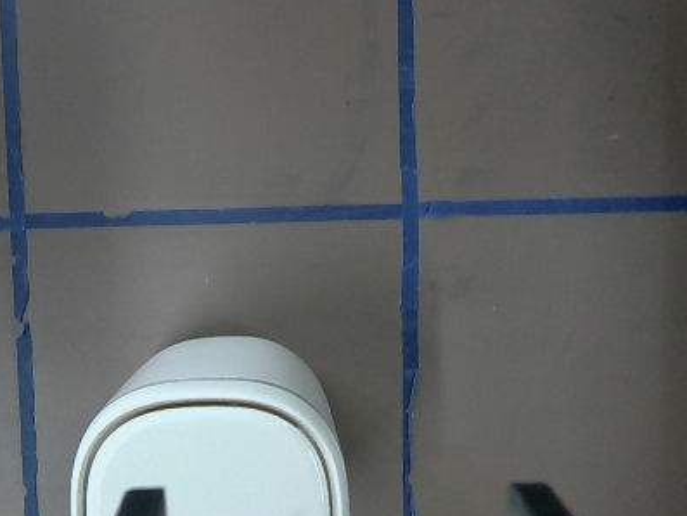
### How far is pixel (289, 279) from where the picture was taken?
50.1 centimeters

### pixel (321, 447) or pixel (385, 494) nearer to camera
pixel (321, 447)

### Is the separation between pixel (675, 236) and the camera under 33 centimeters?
nope

